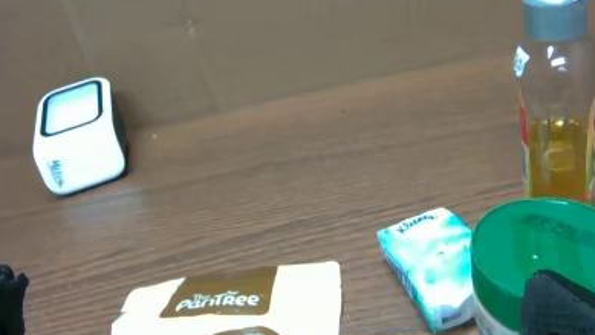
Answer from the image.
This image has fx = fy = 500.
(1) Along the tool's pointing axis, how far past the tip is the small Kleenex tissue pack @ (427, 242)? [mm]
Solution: About 179 mm along the axis.
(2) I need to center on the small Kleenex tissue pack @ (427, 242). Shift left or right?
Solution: Right.
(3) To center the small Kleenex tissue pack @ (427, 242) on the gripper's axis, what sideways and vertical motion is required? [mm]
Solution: In gripper coordinates, pointing the fingers straight at the small Kleenex tissue pack @ (427, 242) calls for a shift of 89 mm to the right and 134 mm down.
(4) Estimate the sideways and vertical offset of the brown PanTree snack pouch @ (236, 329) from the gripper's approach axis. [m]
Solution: Move the gripper 0.029 m to the left and 0.164 m down.
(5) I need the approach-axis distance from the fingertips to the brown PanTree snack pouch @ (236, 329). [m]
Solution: Around 0.137 m to go.
